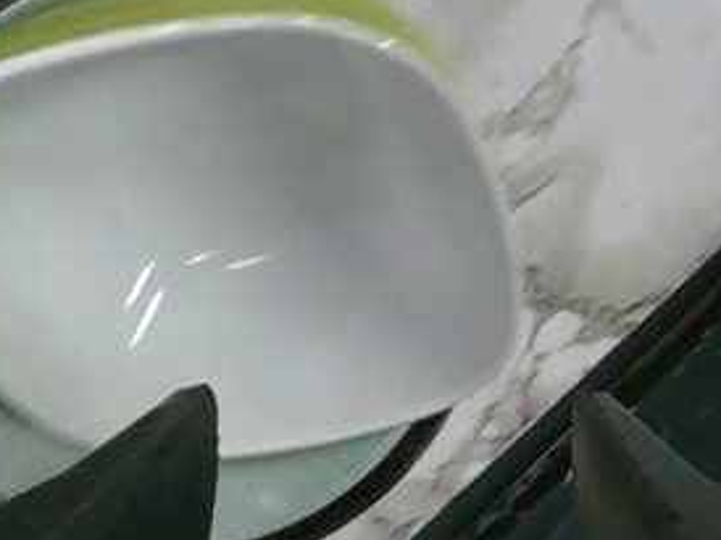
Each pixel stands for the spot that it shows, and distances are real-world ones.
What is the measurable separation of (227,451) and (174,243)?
0.043 m

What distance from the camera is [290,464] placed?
0.693 ft

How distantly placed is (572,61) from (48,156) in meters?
0.163

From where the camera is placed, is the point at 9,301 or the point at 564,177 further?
the point at 564,177

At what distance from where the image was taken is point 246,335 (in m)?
0.218

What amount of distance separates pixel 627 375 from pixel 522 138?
82mm

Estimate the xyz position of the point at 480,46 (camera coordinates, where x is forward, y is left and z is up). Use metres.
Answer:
(0.288, -0.034, 0.063)

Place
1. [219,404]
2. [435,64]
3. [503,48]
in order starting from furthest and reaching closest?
[503,48]
[219,404]
[435,64]

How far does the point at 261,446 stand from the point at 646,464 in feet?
0.368

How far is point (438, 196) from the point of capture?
0.180 m

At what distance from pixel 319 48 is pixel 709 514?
0.282 ft

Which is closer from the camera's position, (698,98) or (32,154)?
(32,154)

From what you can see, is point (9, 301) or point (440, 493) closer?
point (9, 301)

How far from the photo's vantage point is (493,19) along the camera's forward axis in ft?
0.950

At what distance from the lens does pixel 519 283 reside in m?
0.183

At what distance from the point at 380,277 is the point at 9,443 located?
0.249ft

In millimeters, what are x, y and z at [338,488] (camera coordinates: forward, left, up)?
(210, 4, -44)

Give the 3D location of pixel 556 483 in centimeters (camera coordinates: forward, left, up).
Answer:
(30.8, -6.0, -6.5)

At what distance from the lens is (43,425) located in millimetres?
192

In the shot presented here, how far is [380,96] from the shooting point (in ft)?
0.528

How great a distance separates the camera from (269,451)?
0.686ft

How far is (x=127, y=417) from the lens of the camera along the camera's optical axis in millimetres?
203

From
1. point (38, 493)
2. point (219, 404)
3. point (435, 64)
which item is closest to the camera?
point (38, 493)
